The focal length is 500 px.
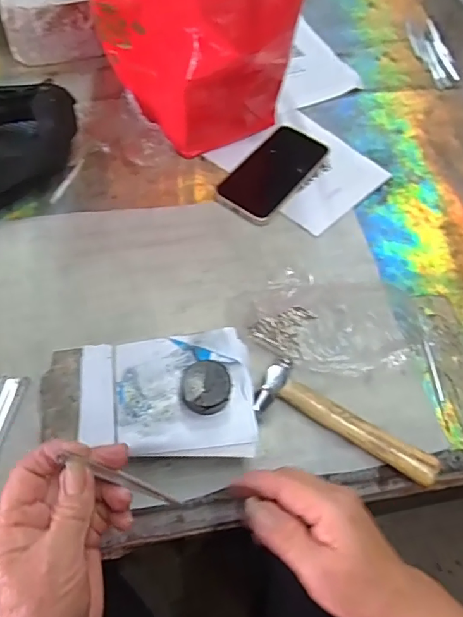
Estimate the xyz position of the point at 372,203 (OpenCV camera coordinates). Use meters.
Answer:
(0.160, -0.119, 0.568)

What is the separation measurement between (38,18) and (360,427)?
0.579 metres

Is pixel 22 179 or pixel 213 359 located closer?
pixel 213 359

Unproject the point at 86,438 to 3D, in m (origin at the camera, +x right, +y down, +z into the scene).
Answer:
(-0.110, 0.098, 0.376)

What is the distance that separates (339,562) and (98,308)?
0.302m

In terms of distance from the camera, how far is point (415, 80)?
66.2 centimetres

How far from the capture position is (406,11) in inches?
29.44

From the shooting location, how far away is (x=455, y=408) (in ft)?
1.502

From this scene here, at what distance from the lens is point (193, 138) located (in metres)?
0.559

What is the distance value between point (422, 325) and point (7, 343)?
393 millimetres

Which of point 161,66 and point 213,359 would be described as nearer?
point 213,359

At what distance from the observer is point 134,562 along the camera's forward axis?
0.793 m

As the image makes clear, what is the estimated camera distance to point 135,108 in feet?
1.885

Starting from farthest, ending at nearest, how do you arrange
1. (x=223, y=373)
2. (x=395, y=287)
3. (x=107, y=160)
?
(x=107, y=160) → (x=395, y=287) → (x=223, y=373)

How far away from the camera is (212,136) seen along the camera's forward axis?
57.0 cm

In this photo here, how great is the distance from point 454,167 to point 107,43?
0.429 metres

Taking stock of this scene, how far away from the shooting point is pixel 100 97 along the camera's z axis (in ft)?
2.017

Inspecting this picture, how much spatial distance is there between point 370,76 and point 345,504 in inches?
22.47

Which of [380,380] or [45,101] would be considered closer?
[380,380]

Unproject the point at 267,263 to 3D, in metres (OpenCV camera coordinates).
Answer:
(0.037, -0.046, 0.510)

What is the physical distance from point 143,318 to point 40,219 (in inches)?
6.29

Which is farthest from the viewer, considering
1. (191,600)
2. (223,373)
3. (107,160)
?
(191,600)

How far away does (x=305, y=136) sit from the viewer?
0.596 meters
